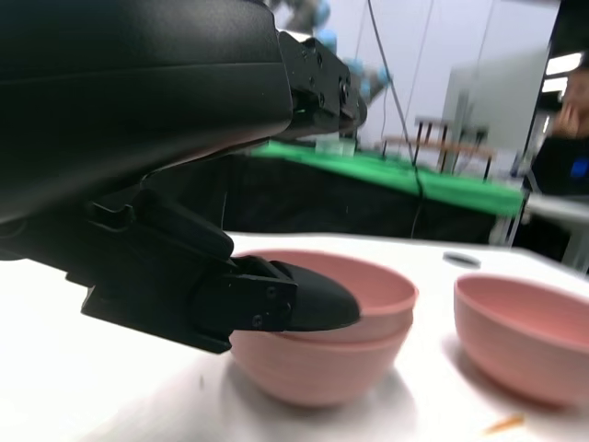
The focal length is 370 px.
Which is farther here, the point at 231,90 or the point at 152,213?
the point at 152,213

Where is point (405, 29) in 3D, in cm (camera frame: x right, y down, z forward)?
(61.8, -111.8, 211.7)

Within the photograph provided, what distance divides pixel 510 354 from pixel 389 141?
3.831ft

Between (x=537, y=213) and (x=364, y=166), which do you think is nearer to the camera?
(x=364, y=166)

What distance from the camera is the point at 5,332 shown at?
22.4 cm

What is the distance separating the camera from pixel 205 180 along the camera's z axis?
2.594ft

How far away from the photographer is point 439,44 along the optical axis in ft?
7.183

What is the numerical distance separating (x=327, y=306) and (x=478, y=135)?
62.76 inches

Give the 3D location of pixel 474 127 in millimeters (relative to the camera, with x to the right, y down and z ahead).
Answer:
(732, -393, 1520)

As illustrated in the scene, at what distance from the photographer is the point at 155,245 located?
9.7 centimetres

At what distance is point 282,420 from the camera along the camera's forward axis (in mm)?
196

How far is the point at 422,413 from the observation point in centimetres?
21.8

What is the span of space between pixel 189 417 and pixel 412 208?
857mm

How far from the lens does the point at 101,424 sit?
6.79 inches

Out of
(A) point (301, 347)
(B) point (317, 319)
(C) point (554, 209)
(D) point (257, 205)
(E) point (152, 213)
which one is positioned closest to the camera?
(E) point (152, 213)

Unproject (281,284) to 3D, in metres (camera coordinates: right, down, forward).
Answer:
(-0.006, 0.021, 0.119)

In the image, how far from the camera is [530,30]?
2.295 metres

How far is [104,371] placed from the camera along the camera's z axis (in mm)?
208

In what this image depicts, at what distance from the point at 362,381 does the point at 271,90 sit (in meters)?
0.159

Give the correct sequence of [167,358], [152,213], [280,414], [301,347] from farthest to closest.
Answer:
1. [167,358]
2. [280,414]
3. [301,347]
4. [152,213]

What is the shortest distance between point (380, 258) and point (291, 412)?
13.73 inches

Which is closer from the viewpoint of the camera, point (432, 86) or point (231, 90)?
point (231, 90)

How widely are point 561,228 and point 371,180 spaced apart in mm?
807
